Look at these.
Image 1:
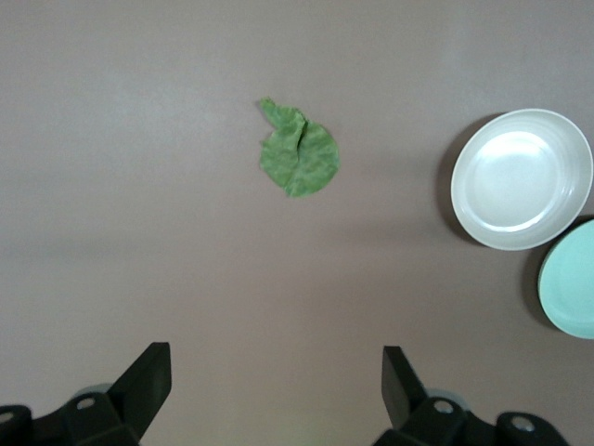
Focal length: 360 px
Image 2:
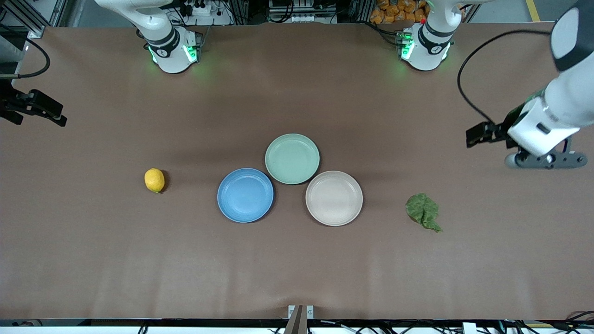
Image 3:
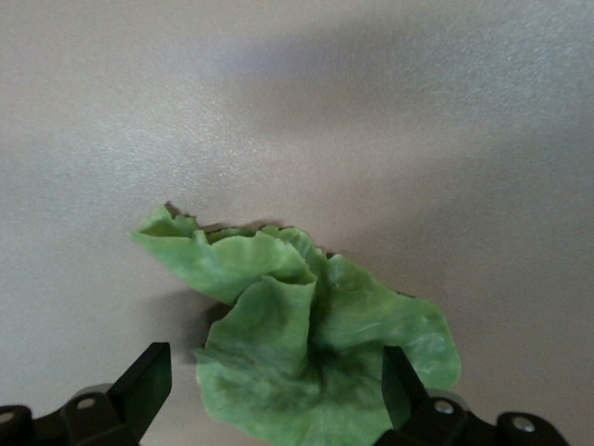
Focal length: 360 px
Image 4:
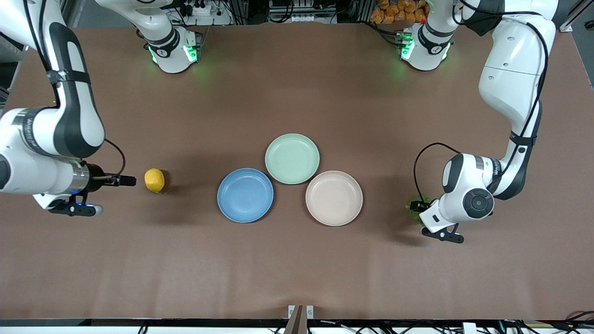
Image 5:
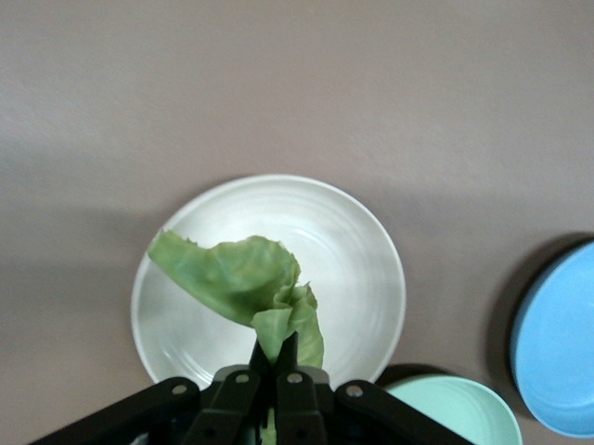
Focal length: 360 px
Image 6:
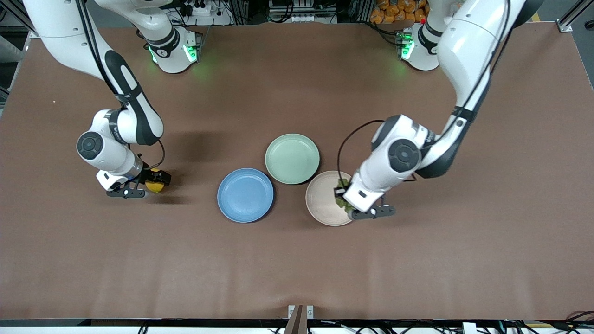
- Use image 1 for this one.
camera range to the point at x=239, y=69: 49 centimetres
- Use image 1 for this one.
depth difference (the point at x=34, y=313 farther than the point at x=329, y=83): 8 centimetres
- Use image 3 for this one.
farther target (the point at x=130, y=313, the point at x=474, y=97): the point at x=130, y=313
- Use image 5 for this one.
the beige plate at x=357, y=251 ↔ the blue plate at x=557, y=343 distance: 22 centimetres
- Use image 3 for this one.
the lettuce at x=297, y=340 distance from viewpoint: 14 centimetres
